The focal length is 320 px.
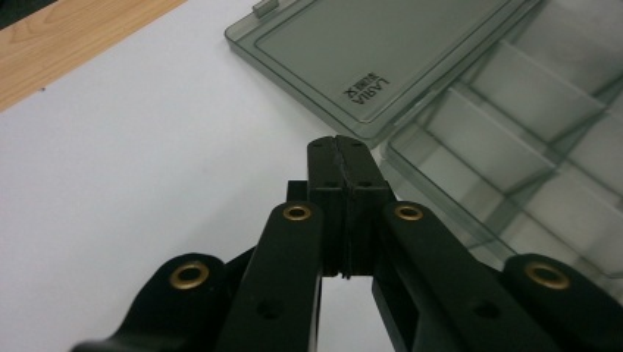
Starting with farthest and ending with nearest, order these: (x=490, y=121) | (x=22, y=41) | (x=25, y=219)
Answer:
(x=22, y=41)
(x=25, y=219)
(x=490, y=121)

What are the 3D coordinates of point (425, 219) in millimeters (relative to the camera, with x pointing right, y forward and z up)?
(27, 76, -10)

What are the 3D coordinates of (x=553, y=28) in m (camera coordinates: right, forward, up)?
(0.151, 0.198, 0.093)

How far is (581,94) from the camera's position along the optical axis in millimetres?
165

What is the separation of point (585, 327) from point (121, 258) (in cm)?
19.4

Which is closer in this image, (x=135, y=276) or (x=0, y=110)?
(x=135, y=276)

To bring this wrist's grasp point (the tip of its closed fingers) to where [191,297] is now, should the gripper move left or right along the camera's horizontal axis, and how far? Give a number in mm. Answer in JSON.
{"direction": "left", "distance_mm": 26}

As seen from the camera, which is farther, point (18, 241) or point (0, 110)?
point (0, 110)

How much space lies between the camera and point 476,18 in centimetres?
24.1

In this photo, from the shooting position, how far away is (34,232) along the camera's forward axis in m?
0.179

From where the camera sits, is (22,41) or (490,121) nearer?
(490,121)

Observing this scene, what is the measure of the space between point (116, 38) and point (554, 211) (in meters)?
0.326

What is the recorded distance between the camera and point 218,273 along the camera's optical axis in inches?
2.41

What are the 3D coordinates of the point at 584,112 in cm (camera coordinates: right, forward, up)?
(14.6, 17.0, 3.4)

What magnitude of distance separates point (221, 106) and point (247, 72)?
0.032 m

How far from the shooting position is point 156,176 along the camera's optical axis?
192 mm

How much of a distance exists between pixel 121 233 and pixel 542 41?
0.286m

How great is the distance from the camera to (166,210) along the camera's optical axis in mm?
184

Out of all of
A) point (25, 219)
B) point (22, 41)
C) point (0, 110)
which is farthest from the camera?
point (22, 41)

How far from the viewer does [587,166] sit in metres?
0.188

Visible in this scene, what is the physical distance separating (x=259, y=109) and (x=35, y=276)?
0.510 ft

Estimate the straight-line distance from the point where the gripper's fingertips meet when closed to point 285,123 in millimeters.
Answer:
105

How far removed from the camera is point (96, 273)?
0.560 feet

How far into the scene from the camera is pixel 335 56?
22.5 centimetres

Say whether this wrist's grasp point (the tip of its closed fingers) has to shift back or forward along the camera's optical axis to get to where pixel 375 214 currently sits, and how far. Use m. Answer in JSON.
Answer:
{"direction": "back", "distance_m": 0.023}

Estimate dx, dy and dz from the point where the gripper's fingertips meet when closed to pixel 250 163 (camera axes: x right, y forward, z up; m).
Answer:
(-0.042, 0.088, 0.003)

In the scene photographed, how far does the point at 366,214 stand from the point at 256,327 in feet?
0.147
